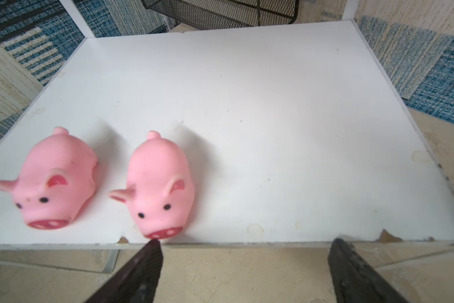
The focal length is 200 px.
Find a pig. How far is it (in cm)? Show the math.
Pixel: (52, 188)
Opposite edges: (27, 155), (80, 208)
Size in pixels = sqrt((80 - 27)^2 + (208 - 155)^2) = 75 px
Actual size ≈ 3.7 cm
Depth = focal length * actual size / size in pixels = 200 * 3.7 / 75 = 9.9 cm
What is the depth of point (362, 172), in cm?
11.2
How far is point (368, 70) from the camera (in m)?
0.159
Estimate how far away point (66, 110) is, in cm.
15.8
